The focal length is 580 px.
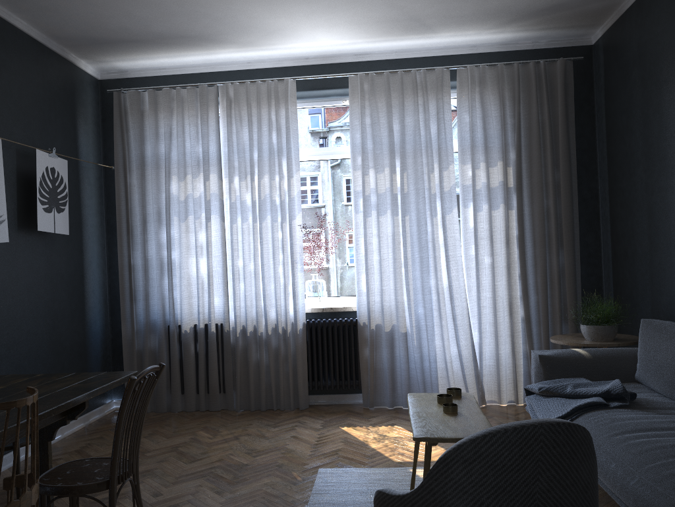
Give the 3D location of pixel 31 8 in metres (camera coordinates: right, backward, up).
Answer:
(-2.05, -3.91, 1.70)

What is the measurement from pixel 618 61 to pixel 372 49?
192 cm

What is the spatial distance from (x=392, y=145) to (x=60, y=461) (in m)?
3.35

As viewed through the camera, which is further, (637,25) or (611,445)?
(637,25)

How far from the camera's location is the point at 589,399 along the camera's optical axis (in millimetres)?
3037

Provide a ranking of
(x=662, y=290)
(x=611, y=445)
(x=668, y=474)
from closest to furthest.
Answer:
(x=668, y=474) < (x=611, y=445) < (x=662, y=290)

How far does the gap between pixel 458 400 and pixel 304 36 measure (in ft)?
10.4

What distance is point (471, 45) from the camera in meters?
4.95

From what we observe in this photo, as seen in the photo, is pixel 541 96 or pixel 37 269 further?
pixel 541 96

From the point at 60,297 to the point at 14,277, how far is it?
1.89ft

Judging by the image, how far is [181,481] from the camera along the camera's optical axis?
3344 millimetres

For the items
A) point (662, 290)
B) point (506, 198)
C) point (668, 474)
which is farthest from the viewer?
point (506, 198)

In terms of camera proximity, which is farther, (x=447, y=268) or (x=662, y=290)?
(x=447, y=268)

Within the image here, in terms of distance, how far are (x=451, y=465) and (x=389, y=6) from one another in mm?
3557

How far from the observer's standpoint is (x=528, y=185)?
4.78 meters

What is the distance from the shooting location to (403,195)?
480 centimetres

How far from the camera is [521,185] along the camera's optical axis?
4.73m

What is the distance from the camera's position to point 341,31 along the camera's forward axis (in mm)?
4518

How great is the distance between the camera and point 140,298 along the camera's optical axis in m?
5.06

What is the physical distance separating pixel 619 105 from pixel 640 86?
0.36 metres

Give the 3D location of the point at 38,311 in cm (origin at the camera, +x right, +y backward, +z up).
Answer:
(-214, -418, -35)

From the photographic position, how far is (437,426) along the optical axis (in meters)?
2.31

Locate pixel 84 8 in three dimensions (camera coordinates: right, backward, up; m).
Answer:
(-1.71, -3.95, 1.71)
